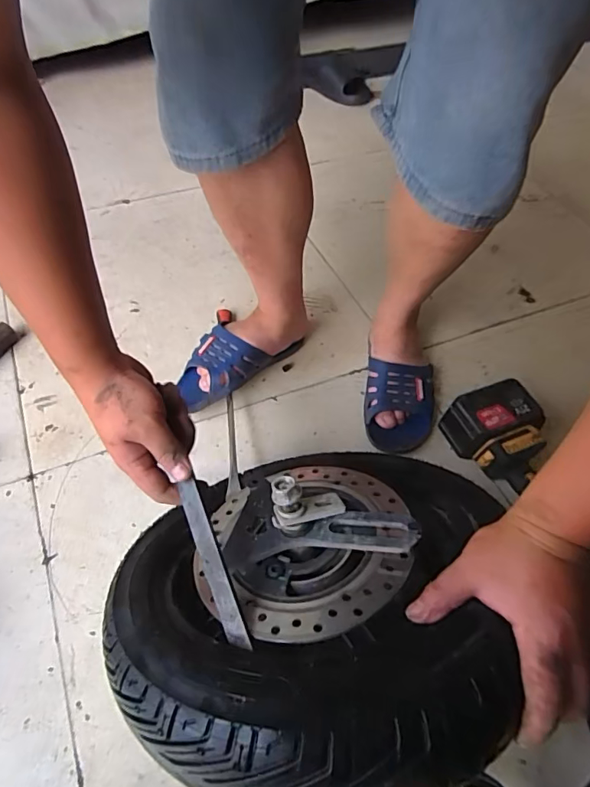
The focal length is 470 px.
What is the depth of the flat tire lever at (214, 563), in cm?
37.7
